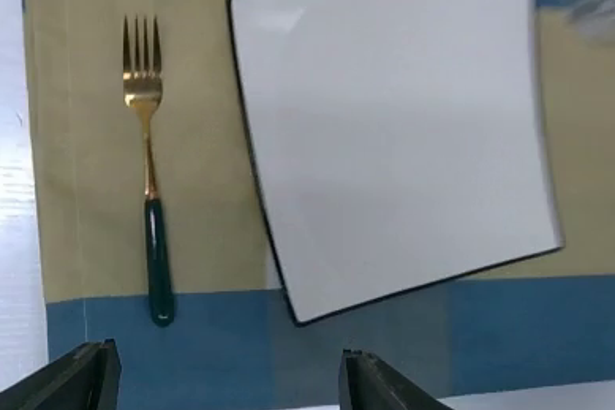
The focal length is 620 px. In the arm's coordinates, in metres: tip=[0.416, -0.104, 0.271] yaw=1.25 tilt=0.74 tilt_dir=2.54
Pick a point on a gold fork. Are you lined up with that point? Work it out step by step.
Gold fork: pixel (143, 70)
Spot straight below the gripper: (144, 246)
Offset right in the picture: about 0.002 m
Offset up in the picture: about 0.109 m
Picture right, in the arm's axes = (cos(yaw), sin(yaw)) = (cos(1.25), sin(1.25)) = (0.315, 0.949)
Picture up, in the arm's axes = (-sin(yaw), cos(yaw)) = (-0.949, 0.315)
Move = offset right * picture right + offset up * picture up = 0.002 * (0.315, 0.949) + 0.109 * (-0.949, 0.315) = (-0.103, 0.036) m
Target = tip + move = (0.416, -0.104) + (-0.103, 0.036) = (0.313, -0.068) m
Length of the move = sqrt((-0.103)^2 + 0.036^2) = 0.109 m
Lined up (within 0.02 m)? 0.109 >= 0.02, so no
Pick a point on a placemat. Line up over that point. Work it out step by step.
Placemat: pixel (560, 317)
Spot straight below the gripper: (144, 246)
Offset right in the picture: about 0.321 m
Offset up in the picture: about -0.063 m
Picture right, in the arm's axes = (cos(yaw), sin(yaw)) = (cos(1.25), sin(1.25)) = (0.315, 0.949)
Picture up, in the arm's axes = (-sin(yaw), cos(yaw)) = (-0.949, 0.315)
Move = offset right * picture right + offset up * picture up = 0.321 * (0.315, 0.949) + (-0.063) * (-0.949, 0.315) = (0.161, 0.285) m
Target = tip + move = (0.416, -0.104) + (0.161, 0.285) = (0.577, 0.181) m
Length of the move = sqrt(0.161^2 + 0.285^2) = 0.327 m
Lined up already (within 0.02 m)? 0.327 >= 0.02, so no
